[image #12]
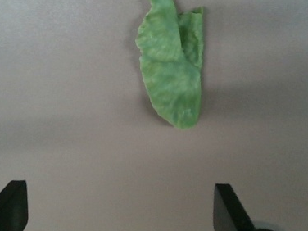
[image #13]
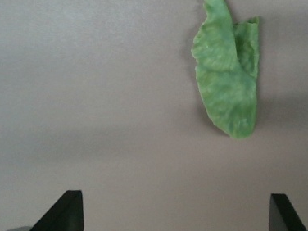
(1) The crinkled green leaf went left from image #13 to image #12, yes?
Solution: Yes
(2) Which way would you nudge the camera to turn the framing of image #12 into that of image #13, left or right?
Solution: Left
